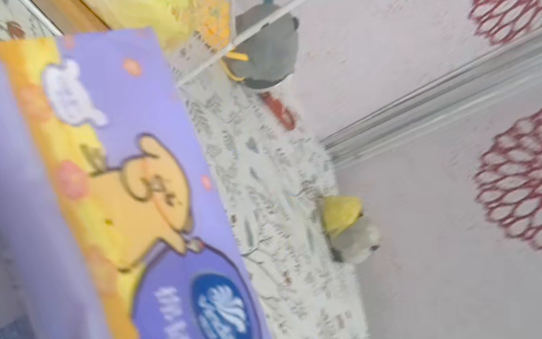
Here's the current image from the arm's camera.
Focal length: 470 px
**Question:** For my depth test, please say which of the spot at (4, 186) and the spot at (522, 190) is the farther object.
**Answer:** the spot at (522, 190)

**Question:** For this photo, is the spot at (112, 187) or the spot at (513, 325) closer to the camera?
**Answer:** the spot at (112, 187)

**Question:** Which would the camera see as farther away: the spot at (26, 137) or the spot at (164, 179)?
**Answer:** the spot at (164, 179)

**Question:** How far is the spot at (164, 179) from the spot at (283, 160)?
**Answer:** approximately 46.5 centimetres

**Question:** Estimate the real-world distance between the spot at (4, 186) and the spot at (513, 325).
**Answer:** approximately 62.8 centimetres

**Question:** Tell me how far into the scene the spot at (283, 160) sits, measured from the camera.
**Answer:** approximately 58.0 centimetres

